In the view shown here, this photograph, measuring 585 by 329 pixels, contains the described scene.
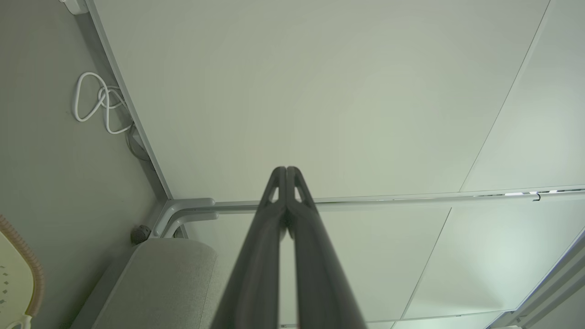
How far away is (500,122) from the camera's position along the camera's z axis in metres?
0.715

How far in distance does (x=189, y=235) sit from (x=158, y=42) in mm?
797

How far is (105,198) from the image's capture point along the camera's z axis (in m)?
0.650

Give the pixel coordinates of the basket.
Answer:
[18,269]

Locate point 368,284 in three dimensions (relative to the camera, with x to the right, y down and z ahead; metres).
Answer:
(0.416, 0.695, 1.197)

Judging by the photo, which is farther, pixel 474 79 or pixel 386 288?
pixel 386 288

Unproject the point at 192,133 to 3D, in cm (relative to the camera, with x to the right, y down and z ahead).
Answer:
(-32.6, -7.8, 73.1)

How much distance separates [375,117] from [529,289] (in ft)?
5.267

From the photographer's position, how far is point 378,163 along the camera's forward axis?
2.654 feet

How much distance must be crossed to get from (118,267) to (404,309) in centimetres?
152.7

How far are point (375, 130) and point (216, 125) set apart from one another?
52.0cm

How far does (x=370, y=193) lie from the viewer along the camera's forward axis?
88.6cm

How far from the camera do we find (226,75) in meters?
0.635

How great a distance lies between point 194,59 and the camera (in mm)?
608

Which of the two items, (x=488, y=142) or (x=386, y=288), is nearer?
(x=488, y=142)

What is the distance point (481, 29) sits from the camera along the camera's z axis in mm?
570

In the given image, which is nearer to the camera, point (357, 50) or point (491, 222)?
point (357, 50)

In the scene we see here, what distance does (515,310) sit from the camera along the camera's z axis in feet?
4.509
